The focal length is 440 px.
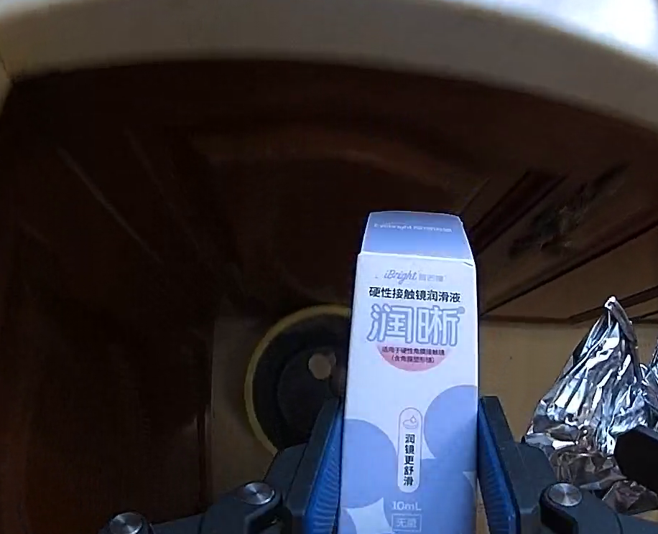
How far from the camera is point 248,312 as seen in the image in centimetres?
79.7

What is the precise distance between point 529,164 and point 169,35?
19.6 cm

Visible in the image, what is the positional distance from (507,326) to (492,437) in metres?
0.853

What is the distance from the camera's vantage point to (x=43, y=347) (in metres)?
0.233

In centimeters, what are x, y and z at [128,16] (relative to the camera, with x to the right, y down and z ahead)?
(-7.6, -9.1, 13.1)

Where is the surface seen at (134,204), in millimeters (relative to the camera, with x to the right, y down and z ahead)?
(-159, -52, 333)

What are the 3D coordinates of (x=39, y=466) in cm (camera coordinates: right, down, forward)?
(-18.3, 11.3, 20.8)

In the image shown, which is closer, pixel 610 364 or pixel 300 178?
pixel 610 364

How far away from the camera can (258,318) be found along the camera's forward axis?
82.9 centimetres

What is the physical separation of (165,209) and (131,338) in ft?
0.459

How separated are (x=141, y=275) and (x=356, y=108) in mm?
310

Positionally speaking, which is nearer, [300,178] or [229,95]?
[229,95]

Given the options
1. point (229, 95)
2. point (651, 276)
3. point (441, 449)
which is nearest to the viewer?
point (441, 449)

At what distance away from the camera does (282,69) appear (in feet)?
0.570

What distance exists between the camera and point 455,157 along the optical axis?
0.239m

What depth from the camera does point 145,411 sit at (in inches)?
16.86

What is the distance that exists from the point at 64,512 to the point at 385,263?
0.273 m

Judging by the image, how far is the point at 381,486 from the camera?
0.331ft

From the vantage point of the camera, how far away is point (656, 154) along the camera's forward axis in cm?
18.6

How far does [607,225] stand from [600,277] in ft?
0.702

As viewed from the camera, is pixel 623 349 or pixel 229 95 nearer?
pixel 623 349

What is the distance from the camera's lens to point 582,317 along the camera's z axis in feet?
2.444

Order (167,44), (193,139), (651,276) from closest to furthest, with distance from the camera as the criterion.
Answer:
(167,44) → (193,139) → (651,276)
